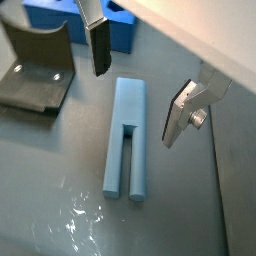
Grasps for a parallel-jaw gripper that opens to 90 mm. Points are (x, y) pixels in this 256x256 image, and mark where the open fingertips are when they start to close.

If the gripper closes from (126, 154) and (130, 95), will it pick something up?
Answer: No

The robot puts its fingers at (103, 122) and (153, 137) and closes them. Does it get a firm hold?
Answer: Yes

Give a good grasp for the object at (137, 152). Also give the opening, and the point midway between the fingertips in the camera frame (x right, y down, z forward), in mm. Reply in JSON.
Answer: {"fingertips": [[104, 130], [151, 136]], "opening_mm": 73, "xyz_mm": [5, 6, 238]}

